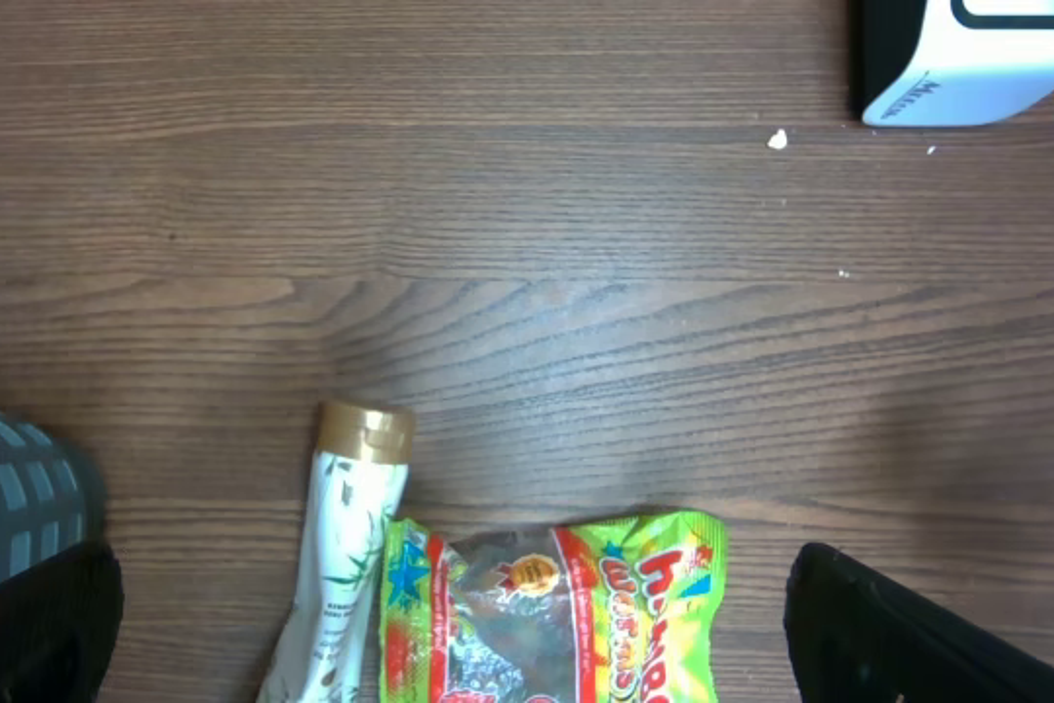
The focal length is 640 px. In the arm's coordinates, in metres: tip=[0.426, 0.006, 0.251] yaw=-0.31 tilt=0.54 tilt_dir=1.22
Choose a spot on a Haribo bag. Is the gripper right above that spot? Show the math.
Haribo bag: at (557, 614)
Where the gripper would land: (433, 452)
Error right in the image ≈ 0.060 m
Error up in the image ≈ -0.074 m
Image right, in the arm's axes = (cos(yaw), sin(yaw)) = (cos(-0.31), sin(-0.31)) = (0.952, -0.305)
Image up, in the arm's axes = (-sin(yaw), cos(yaw)) = (0.305, 0.952)
Move = error right × image right + error up × image up = 0.060 × (0.952, -0.305) + (-0.074) × (0.305, 0.952) = (0.035, -0.089) m
Target = tip + move = (0.426, 0.006) + (0.035, -0.089) = (0.461, -0.083) m
Length of the move = √(0.035² + (-0.089)²) = 0.096 m
Lined up (within 0.02 m)? 0.096 ≥ 0.02, so no
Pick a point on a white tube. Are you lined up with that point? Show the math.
White tube: at (367, 432)
Where the gripper would land: (433, 452)
Error right in the image ≈ -0.031 m
Error up in the image ≈ 0.012 m
Image right, in the arm's axes = (cos(yaw), sin(yaw)) = (cos(-0.31), sin(-0.31)) = (0.952, -0.305)
Image up, in the arm's axes = (-sin(yaw), cos(yaw)) = (0.305, 0.952)
Move = error right × image right + error up × image up = -0.031 × (0.952, -0.305) + 0.012 × (0.305, 0.952) = (-0.026, 0.021) m
Target = tip + move = (0.426, 0.006) + (-0.026, 0.021) = (0.400, 0.027) m
Length of the move = √((-0.026)² + 0.021²) = 0.033 m
Lined up (within 0.02 m)? 0.033 ≥ 0.02, so no
